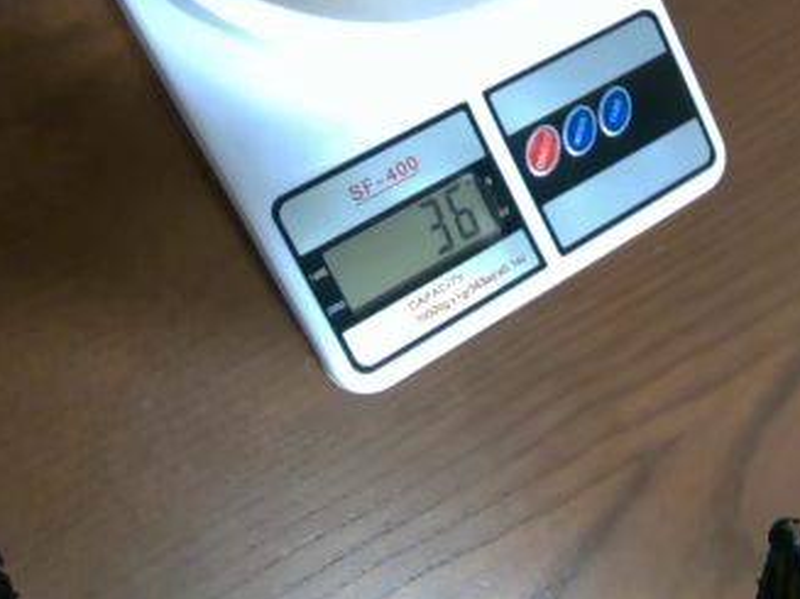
[request] Need to know how long the display seen at x=444, y=226 is before moving on. Tell me briefly.
[reply] Somewhere around 0.051 meters.
[request] What gripper opening do I need for the display seen at x=444, y=226? Tell me briefly.
[reply] Best guess: 0.019 meters.
